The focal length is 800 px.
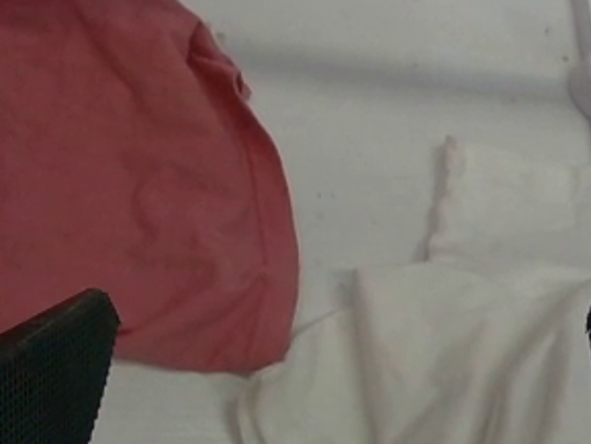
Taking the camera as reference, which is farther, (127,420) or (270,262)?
(270,262)

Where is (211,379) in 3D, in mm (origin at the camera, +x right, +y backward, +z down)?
(-42, -420, 81)

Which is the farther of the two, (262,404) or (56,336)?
(262,404)

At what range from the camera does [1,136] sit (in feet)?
1.450

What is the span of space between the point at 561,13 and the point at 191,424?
1.399 ft

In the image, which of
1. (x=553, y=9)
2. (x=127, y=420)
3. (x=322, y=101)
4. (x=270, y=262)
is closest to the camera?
(x=127, y=420)

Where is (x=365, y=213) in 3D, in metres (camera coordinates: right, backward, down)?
(0.043, -0.486, -0.005)

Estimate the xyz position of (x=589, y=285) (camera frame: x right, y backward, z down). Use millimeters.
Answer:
(165, -433, 36)

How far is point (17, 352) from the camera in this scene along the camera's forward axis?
0.380 ft

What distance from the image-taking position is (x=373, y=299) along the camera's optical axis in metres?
0.438

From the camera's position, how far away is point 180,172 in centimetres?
45.2

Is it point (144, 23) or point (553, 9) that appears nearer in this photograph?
point (144, 23)

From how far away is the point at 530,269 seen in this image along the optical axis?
0.470 meters

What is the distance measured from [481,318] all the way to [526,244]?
0.090 metres

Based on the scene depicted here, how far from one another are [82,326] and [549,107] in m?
0.489

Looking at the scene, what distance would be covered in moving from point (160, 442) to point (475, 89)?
1.046ft

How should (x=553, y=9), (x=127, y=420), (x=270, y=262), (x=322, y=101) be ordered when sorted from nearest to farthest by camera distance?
(x=127, y=420)
(x=270, y=262)
(x=322, y=101)
(x=553, y=9)

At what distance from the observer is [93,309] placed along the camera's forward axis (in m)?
0.141

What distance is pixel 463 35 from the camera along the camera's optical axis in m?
0.575

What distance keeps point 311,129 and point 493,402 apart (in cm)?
20.7

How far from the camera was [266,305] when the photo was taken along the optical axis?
42.8 centimetres

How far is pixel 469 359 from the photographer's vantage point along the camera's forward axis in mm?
413

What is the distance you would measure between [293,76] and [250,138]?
0.076 metres
